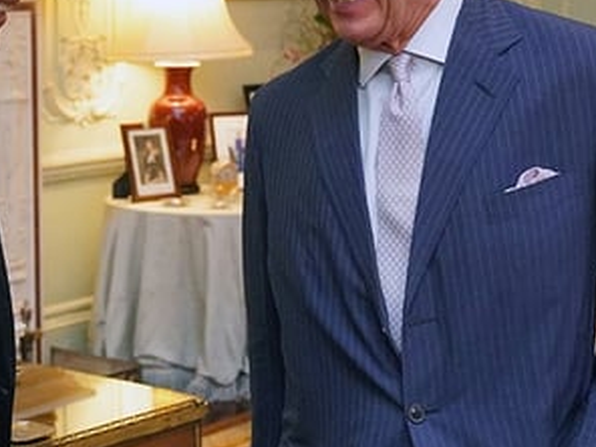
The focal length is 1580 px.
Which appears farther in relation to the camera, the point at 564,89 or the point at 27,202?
the point at 27,202

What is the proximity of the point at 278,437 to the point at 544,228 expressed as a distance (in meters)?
0.44

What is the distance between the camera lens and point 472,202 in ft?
5.35

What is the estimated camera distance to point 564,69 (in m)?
1.68

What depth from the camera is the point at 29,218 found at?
591cm

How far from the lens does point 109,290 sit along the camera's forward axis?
19.9ft

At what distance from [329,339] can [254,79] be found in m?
5.62

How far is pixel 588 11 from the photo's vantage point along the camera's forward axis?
800 centimetres

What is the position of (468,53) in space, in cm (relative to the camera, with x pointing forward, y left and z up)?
(168, -18, 18)

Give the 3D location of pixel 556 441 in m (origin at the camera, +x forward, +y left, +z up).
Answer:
(1.69, -0.27, -0.23)

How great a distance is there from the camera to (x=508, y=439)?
162 centimetres

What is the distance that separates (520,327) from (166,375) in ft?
14.8

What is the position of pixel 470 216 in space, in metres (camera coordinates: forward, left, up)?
(1.63, -0.17, 0.01)

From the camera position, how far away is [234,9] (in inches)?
278

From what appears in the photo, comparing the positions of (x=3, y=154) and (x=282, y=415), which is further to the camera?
(x=3, y=154)

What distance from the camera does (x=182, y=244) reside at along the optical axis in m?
5.93

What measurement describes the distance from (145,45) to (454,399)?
458 centimetres

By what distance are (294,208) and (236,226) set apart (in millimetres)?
4164

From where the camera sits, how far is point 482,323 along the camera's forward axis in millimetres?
1620

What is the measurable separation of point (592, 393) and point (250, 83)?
558 centimetres

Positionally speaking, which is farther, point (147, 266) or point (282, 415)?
point (147, 266)
